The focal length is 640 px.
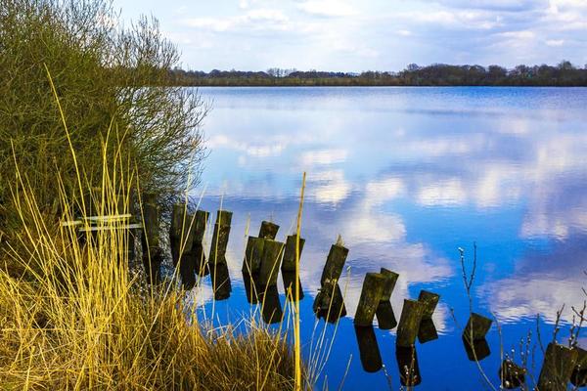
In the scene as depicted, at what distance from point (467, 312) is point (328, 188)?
12762 mm

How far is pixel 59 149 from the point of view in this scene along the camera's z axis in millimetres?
10719

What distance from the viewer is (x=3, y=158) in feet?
33.8

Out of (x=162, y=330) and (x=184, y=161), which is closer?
(x=162, y=330)

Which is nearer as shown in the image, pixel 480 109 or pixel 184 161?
pixel 184 161

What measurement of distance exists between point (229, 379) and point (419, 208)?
1524cm

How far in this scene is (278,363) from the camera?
4797 millimetres

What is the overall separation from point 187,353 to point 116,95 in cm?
995

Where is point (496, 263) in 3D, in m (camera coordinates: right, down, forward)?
(4.24, 1.42, 13.40)

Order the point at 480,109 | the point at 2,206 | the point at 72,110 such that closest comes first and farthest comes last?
the point at 2,206 → the point at 72,110 → the point at 480,109

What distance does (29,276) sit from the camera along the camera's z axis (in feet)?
23.5

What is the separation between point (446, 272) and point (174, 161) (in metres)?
6.91

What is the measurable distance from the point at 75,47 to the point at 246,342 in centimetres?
938

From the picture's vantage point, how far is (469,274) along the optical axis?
1216cm

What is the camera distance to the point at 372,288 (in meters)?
8.13

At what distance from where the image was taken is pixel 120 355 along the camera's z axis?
4.52 meters

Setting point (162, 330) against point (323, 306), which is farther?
point (323, 306)

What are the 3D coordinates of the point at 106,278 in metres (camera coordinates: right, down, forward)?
(-1.29, 0.57, 4.43)

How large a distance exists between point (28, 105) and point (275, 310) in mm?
5067

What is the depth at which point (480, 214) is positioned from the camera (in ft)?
61.6

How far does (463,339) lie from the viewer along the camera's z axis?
29.6ft

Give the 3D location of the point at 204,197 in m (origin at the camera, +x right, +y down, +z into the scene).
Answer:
(-2.87, 0.08, 20.80)

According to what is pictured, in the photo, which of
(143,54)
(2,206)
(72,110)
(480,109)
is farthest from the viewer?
(480,109)
